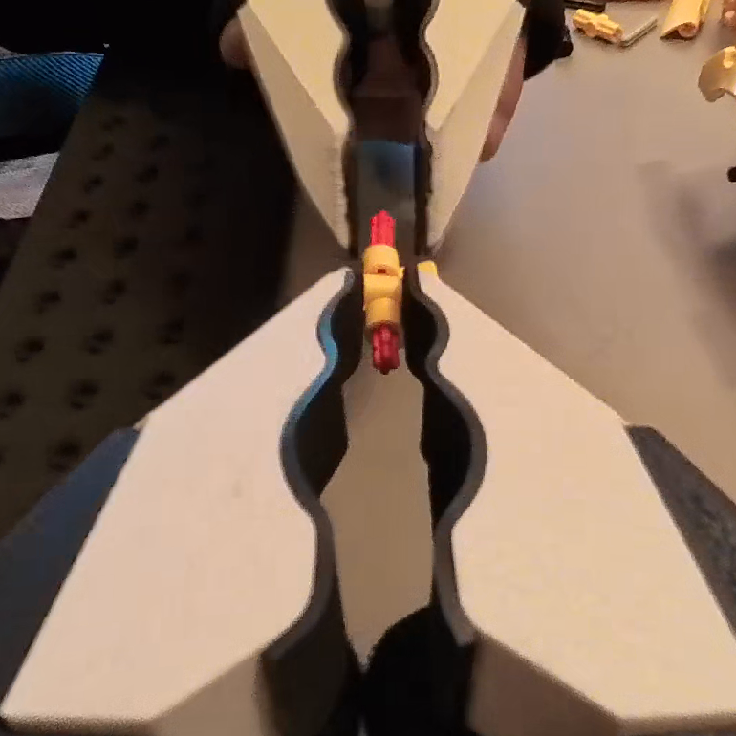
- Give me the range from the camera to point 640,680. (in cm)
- About 6.6 centimeters
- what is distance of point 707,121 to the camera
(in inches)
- About 11.2 inches
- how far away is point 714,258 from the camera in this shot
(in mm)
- About 240 millimeters
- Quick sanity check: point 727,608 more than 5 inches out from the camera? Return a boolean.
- False
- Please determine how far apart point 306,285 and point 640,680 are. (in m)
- About 0.216 meters
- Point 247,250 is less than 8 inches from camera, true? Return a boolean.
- False
